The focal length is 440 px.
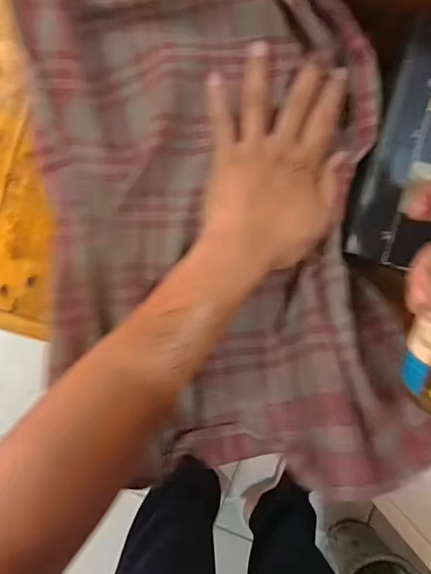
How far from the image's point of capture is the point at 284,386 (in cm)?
36.6

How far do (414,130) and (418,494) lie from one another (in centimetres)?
91.4

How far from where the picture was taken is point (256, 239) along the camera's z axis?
1.036 ft

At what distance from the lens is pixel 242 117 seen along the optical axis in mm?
339

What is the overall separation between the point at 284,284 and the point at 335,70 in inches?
6.90

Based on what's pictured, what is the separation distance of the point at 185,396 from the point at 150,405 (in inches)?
3.07

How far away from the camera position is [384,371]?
0.351 m

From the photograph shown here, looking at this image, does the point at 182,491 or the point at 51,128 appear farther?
the point at 182,491

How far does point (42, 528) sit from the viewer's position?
24.8 centimetres

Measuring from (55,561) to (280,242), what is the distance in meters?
0.241

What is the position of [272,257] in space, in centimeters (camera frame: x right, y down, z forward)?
(3.9, -2.3, 31.5)

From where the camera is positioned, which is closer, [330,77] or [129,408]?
[129,408]

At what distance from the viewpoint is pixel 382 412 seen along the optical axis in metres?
0.344

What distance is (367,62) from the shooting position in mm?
324

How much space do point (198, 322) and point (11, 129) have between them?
22.2 cm

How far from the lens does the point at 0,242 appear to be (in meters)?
0.343

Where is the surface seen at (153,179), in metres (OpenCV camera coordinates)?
(-0.048, -0.084, 0.330)

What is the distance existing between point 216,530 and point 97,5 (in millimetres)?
1237

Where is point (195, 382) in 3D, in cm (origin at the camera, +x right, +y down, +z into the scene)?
(-1.7, 7.3, 35.5)

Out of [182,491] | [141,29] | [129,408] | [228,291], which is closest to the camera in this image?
[129,408]

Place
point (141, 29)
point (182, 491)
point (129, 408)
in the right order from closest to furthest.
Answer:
1. point (129, 408)
2. point (141, 29)
3. point (182, 491)

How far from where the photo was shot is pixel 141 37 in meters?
0.339
